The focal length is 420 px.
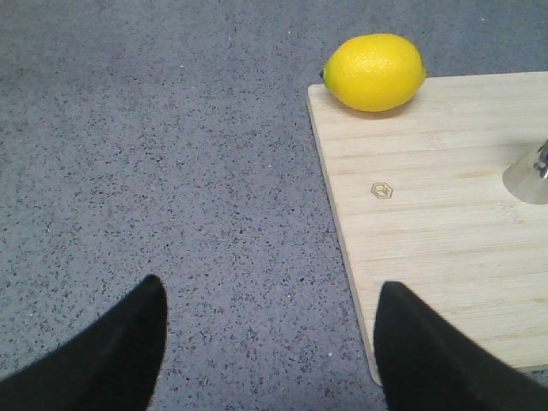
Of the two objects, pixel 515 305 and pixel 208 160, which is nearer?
pixel 515 305

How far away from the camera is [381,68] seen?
34.6 cm

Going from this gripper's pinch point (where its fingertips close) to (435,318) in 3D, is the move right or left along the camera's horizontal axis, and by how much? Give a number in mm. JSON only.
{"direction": "right", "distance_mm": 36}

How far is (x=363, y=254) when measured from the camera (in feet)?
0.98

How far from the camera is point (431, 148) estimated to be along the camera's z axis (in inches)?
14.41

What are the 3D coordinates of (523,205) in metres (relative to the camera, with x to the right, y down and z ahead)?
(0.196, 0.013, 0.335)

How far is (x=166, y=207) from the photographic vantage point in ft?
1.13

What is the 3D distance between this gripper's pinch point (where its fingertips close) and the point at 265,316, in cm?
18.2

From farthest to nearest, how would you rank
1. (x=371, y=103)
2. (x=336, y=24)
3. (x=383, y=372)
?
(x=336, y=24) > (x=371, y=103) > (x=383, y=372)

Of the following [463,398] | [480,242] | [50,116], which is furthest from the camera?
[50,116]

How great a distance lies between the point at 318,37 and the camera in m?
0.50

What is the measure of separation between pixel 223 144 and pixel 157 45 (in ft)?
0.58

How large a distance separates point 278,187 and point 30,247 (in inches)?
7.73

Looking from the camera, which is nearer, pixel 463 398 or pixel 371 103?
pixel 463 398

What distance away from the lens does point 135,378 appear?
0.09 m

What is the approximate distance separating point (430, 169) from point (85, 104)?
330 millimetres

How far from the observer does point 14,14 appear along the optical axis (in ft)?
1.70

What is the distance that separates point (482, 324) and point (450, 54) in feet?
1.08

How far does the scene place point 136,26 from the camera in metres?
0.51

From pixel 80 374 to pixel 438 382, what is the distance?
6.3 cm

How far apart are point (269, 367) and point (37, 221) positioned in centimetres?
21.3

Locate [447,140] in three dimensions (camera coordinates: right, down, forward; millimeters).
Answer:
(152, -42, 373)

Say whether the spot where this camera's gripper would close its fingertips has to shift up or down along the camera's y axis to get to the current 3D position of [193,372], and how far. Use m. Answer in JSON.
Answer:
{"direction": "down", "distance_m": 0.082}

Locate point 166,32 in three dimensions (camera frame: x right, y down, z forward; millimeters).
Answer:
(-127, -184, 501)

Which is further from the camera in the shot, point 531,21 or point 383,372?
point 531,21

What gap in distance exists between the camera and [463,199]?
33.4 cm

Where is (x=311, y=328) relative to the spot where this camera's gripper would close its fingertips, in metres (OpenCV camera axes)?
(0.025, 0.061, 0.169)
